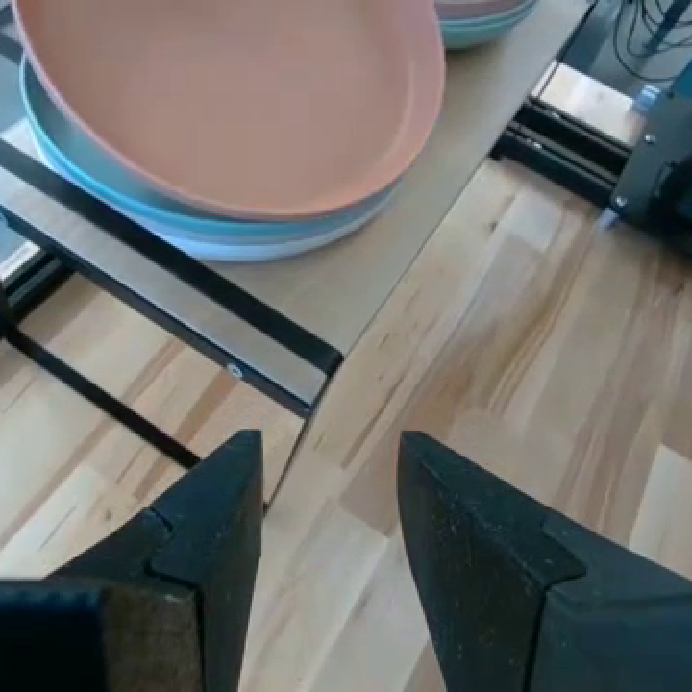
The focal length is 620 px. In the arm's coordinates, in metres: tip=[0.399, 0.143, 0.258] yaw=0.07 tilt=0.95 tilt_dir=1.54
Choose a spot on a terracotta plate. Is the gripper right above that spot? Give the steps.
Terracotta plate: at (260, 102)
Where the gripper would land: (234, 666)
Offset right in the picture ≈ -0.010 m (as if seen from straight overhead; perspective puts the point's pixel right of the landing spot)
Offset up in the picture ≈ 0.205 m
Picture right, in the arm's axes = (cos(yaw), sin(yaw)) = (cos(0.07), sin(0.07)) = (0.998, 0.070)
Picture up, in the arm's axes = (-sin(yaw), cos(yaw)) = (-0.070, 0.998)
Move = offset right * picture right + offset up * picture up = -0.010 * (0.998, 0.070) + 0.205 * (-0.070, 0.998) = (-0.024, 0.204) m
Goal = tip + move = (0.399, 0.143) + (-0.024, 0.204) = (0.375, 0.347) m
Length of the move = sqrt((-0.024)^2 + 0.204^2) = 0.205 m
Lined up (within 0.02 m)? 0.205 >= 0.02, so no
